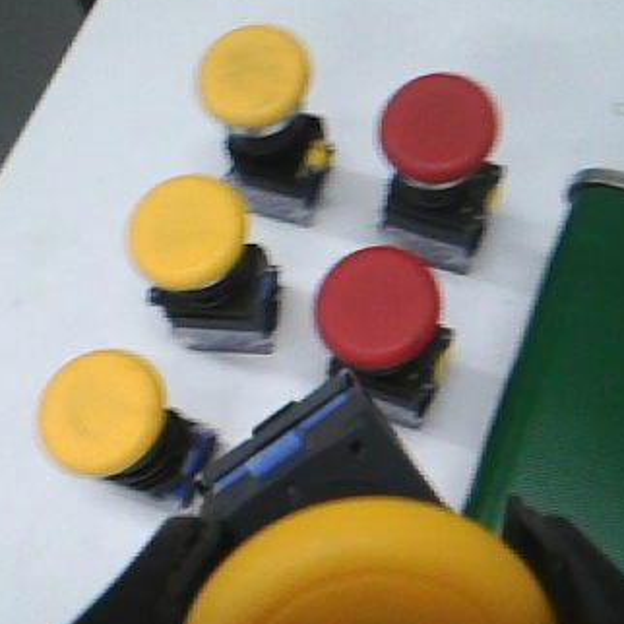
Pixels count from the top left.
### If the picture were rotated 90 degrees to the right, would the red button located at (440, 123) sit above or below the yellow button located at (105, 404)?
below

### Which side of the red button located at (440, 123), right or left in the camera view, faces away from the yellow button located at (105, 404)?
right

